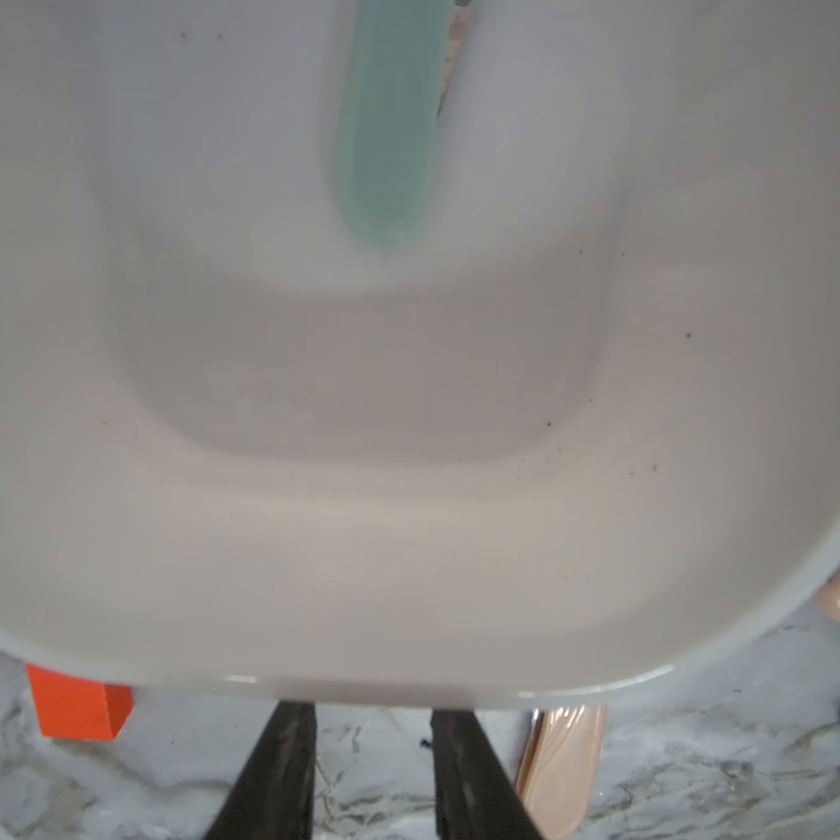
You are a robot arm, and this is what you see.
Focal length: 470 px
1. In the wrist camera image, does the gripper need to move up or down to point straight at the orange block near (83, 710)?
down
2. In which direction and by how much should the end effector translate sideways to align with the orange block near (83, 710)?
0.093 m left
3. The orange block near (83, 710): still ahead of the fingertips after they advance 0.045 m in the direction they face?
no
